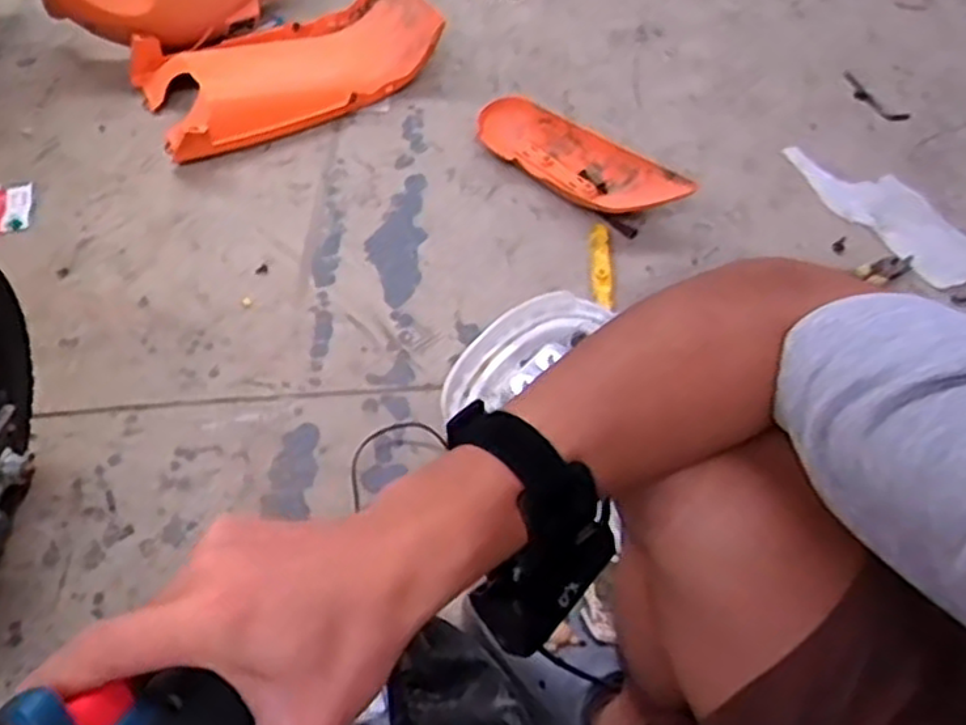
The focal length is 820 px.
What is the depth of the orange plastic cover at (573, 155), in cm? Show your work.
Endpoints: (479, 113), (663, 204)
Actual size ≈ 29.3 cm
Size in pixels = √((663 - 479)² + (204 - 113)²) = 205 px
Depth = focal length · actual size / size in pixels = 820 · 29.3 / 205 = 117.2 cm
